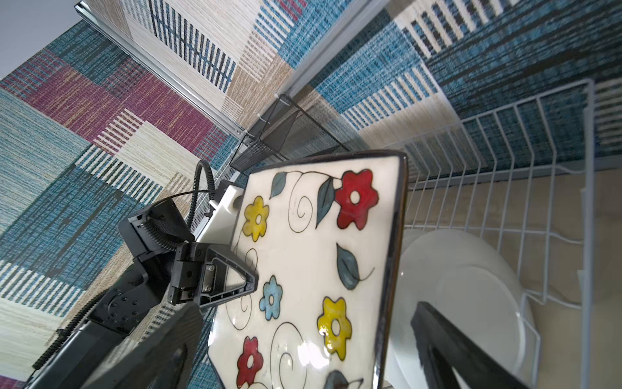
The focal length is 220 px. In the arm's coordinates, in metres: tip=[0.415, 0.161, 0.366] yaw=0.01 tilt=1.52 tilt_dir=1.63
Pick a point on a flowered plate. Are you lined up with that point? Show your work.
Flowered plate: at (303, 334)
Where the gripper would land if lowered vertically: (390, 366)
Gap right in the picture ≈ -0.060 m
Gap up in the picture ≈ 0.036 m
Picture right, in the arm's axes = (cos(yaw), sin(yaw)) = (cos(0.01), sin(0.01)) = (1.000, 0.010)
Picture up, in the arm's axes = (-sin(yaw), cos(yaw)) = (-0.010, 1.000)
Move = gap right × picture right + gap up × picture up = -0.060 × (1.000, 0.010) + 0.036 × (-0.010, 1.000) = (-0.060, 0.035) m
Goal = tip + move = (0.415, 0.161) + (-0.060, 0.035) = (0.355, 0.196) m
Distance to move = √((-0.060)² + 0.035²) = 0.069 m
Lined up (within 0.02 m)? 0.069 ≥ 0.02, so no
